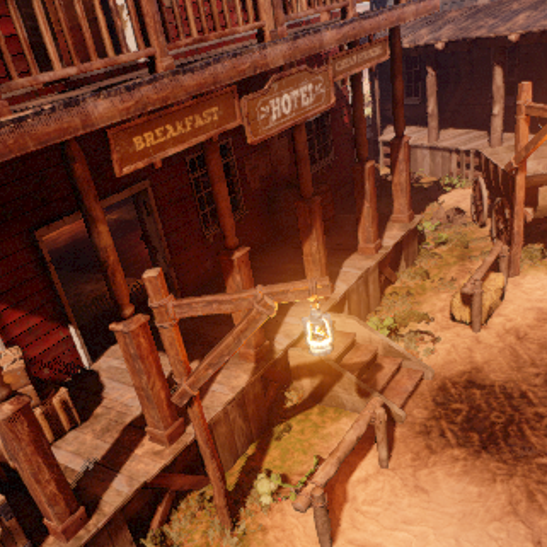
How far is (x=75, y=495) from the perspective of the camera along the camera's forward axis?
5.75 meters

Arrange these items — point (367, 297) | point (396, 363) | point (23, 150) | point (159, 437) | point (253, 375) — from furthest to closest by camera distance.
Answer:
point (367, 297)
point (396, 363)
point (253, 375)
point (159, 437)
point (23, 150)

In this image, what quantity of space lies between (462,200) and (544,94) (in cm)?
359

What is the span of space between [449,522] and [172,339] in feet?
12.2

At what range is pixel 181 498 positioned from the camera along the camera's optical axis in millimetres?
6686

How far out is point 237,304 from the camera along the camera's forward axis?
16.4ft

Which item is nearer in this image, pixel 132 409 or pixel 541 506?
pixel 541 506

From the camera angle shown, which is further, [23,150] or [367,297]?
[367,297]

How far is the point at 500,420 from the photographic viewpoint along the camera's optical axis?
7.34 meters

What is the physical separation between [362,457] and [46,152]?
20.2ft

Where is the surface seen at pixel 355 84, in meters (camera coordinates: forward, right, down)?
(9.90, 1.28, -2.98)

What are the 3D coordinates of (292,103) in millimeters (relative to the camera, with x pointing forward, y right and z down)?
(7247, 186, -1998)

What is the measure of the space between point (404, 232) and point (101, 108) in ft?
26.1

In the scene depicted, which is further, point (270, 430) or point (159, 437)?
point (270, 430)

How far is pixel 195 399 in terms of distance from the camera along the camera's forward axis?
5424 millimetres

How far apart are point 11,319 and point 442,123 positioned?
16.7m

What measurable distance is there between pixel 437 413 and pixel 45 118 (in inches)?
242

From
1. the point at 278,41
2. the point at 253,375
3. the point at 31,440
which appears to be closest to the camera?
the point at 31,440

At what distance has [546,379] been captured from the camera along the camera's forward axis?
26.4 feet

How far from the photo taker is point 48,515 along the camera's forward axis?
5082 mm

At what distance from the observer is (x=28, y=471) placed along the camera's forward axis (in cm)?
480

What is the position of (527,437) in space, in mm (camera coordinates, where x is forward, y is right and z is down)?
(6994, 3220, 2132)

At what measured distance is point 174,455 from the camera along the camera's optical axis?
6.21 metres
